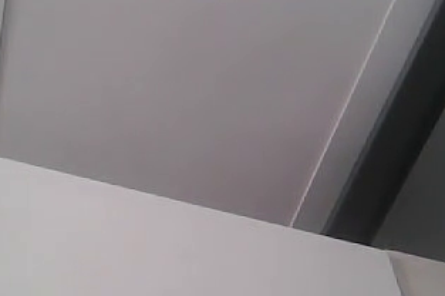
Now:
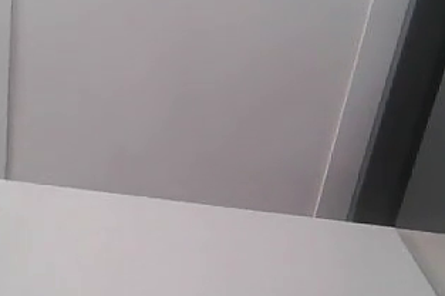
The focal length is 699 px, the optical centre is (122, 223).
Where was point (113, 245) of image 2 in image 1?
[89, 253]
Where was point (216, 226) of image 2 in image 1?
[201, 236]
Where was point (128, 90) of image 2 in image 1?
[130, 35]
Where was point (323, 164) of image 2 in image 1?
[324, 136]
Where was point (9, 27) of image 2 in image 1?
out of view
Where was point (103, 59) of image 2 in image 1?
out of view
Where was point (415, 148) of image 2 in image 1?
[422, 136]
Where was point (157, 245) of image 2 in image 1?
[136, 256]
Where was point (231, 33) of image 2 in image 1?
out of view
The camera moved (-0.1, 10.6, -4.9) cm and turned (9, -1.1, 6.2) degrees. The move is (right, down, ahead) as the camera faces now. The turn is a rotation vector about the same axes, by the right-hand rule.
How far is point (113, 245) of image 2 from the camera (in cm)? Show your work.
In image 1: (89, 253)
Lens distortion: small
With the camera's turn undone = (89, 253) rotated by (-9, 1.1, -6.2) degrees = (111, 367)
Disparity in y = 367 - 245 = 122 px
Pixels from centre = 367 - 223 = 144 px
Depth = (focal length * move down - pixels from centre * move ahead) / disparity = (699 * 10.6 - 144 * (-4.9)) / 122 = (7409.4 - (-705.6)) / 122 = 8115 / 122 = 66.5 cm
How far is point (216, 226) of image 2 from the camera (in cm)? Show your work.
In image 1: (201, 236)
Lens distortion: small
With the camera's turn undone = (201, 236) rotated by (-9, 1.1, -6.2) degrees = (223, 337)
Disparity in y = 337 - 226 = 111 px
Pixels from centre = 337 - 223 = 114 px
Depth = (focal length * move down - pixels from centre * move ahead) / disparity = (699 * 10.6 - 114 * (-4.9)) / 111 = (7409.4 - (-558.6)) / 111 = 7968 / 111 = 71.8 cm
